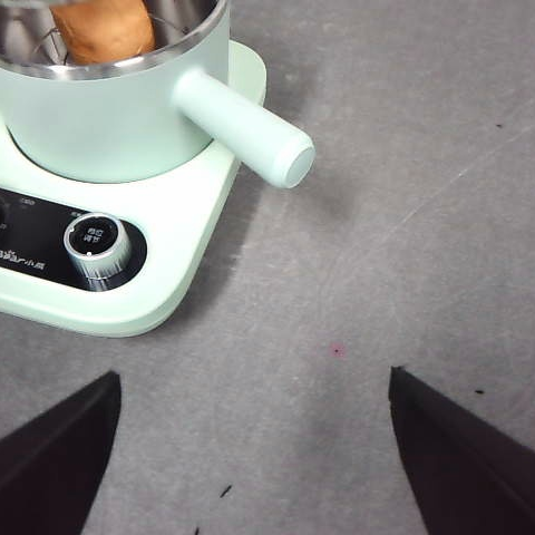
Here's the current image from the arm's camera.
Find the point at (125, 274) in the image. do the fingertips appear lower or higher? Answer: Lower
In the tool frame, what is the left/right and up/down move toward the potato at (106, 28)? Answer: Left by 3.4 in / up by 3.7 in
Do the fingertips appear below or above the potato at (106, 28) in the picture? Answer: Below
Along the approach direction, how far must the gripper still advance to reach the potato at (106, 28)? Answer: 8.7 in
